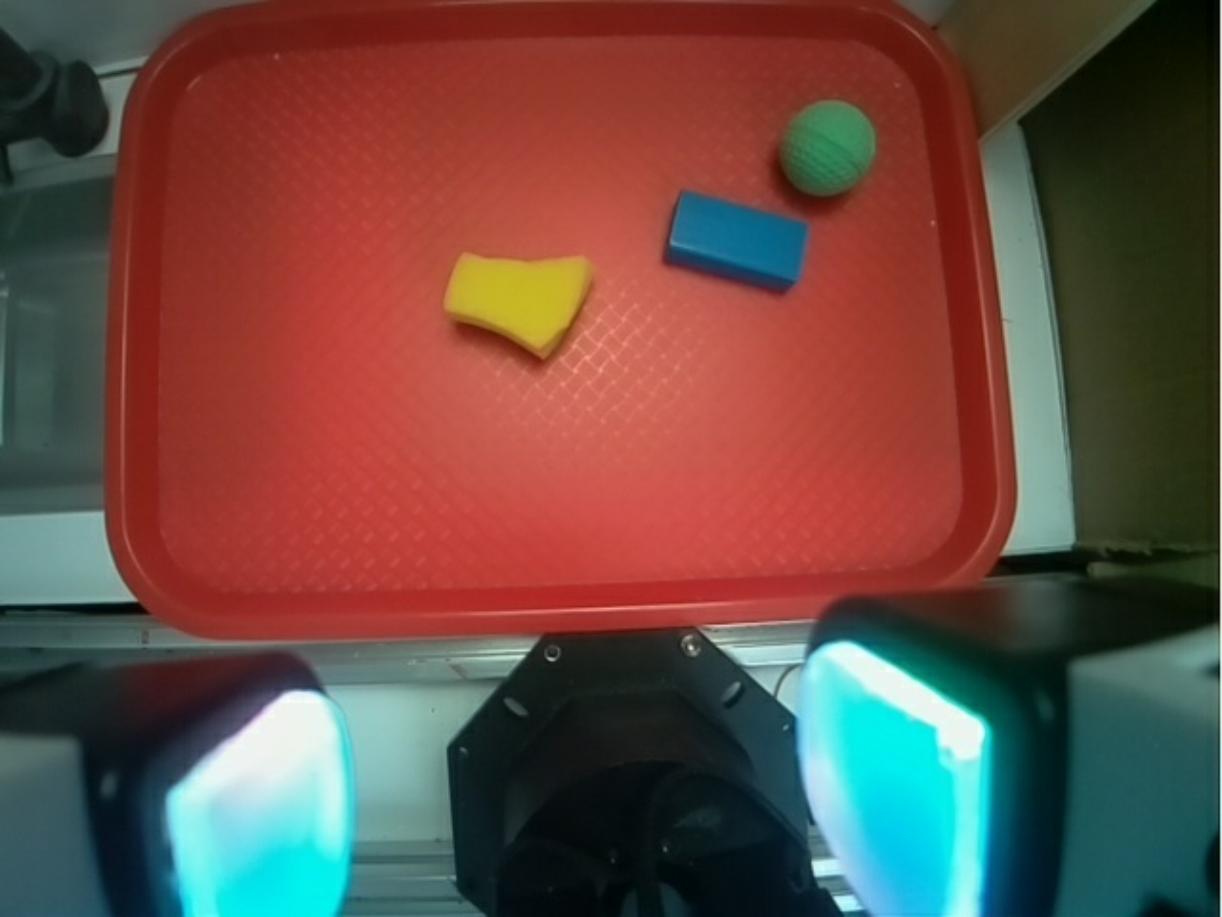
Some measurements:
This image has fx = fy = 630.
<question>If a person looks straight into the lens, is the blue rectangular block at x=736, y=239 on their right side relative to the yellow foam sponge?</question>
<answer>no</answer>
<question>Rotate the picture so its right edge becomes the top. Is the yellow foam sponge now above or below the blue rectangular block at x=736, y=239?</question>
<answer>below</answer>
